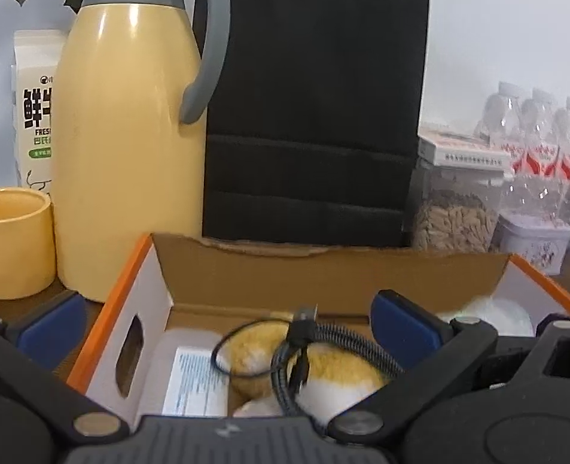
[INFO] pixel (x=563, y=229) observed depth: 50 centimetres.
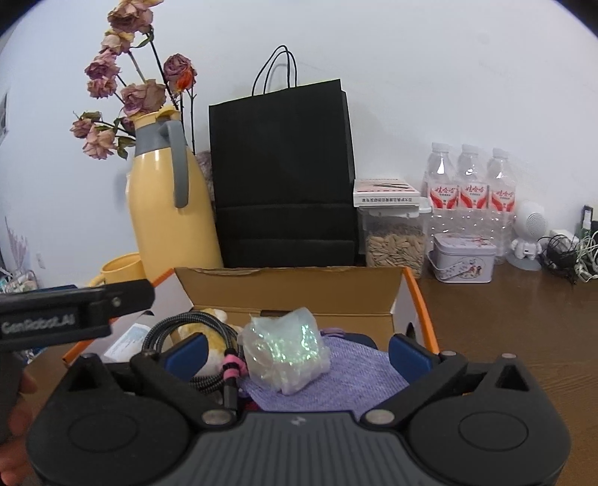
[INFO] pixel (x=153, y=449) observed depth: 4 centimetres.
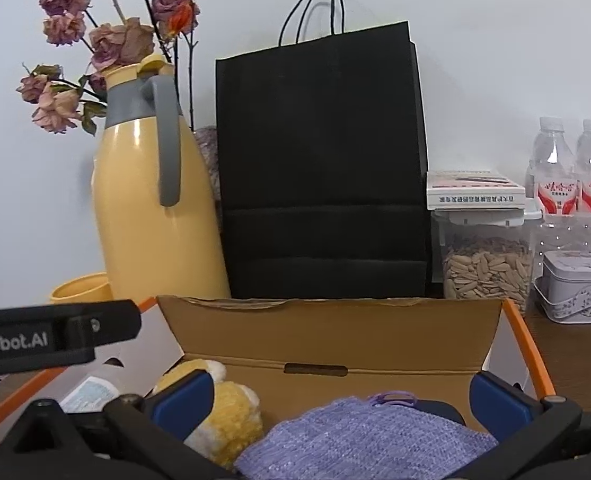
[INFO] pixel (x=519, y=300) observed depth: 37 centimetres.
